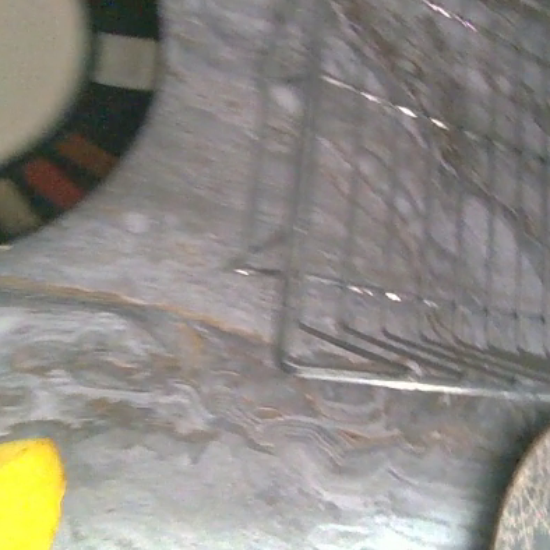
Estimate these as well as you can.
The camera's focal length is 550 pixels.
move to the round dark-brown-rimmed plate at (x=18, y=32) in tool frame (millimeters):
left 145 / up 60 / forward 199
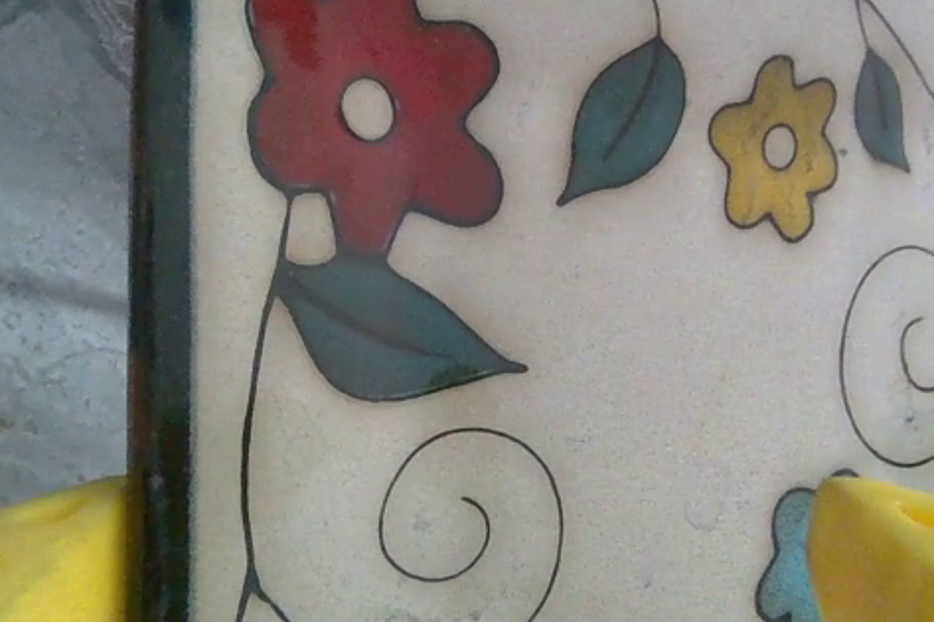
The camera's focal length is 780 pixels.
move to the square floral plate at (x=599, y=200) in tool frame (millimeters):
right 15 / up 26 / forward 38
